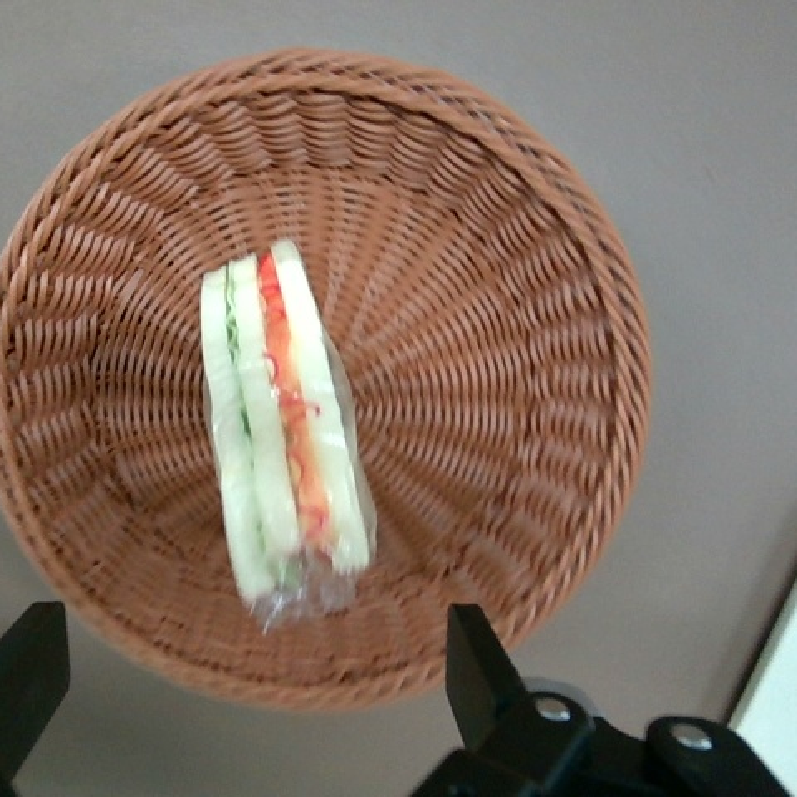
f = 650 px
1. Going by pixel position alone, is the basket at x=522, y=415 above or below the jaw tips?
above
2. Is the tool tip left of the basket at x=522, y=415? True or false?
true
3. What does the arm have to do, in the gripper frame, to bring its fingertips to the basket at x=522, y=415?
right: 11.9 cm, up: 2.1 cm and forward: 16.3 cm
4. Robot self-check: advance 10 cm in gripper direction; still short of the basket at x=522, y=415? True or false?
true
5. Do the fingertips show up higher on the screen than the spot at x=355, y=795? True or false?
true
